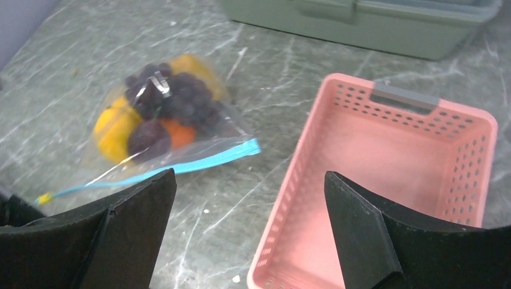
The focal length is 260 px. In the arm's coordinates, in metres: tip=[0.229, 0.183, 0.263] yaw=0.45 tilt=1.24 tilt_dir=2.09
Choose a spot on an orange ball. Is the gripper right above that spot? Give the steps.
Orange ball: pixel (181, 132)
Going straight down, the gripper lands at: (287, 215)
Error right in the image ≈ -0.141 m
Error up in the image ≈ 0.109 m
Image right, in the arm's axes = (cos(yaw), sin(yaw)) = (cos(0.45), sin(0.45)) = (0.900, 0.435)
Image up, in the arm's axes = (-sin(yaw), cos(yaw)) = (-0.435, 0.900)
Move = error right * image right + error up * image up = -0.141 * (0.900, 0.435) + 0.109 * (-0.435, 0.900) = (-0.174, 0.037) m
Goal = tip + move = (0.229, 0.183) + (-0.174, 0.037) = (0.055, 0.220) m
Distance to move = sqrt((-0.174)^2 + 0.037^2) = 0.178 m
Lined up (within 0.02 m)? 0.178 >= 0.02, so no
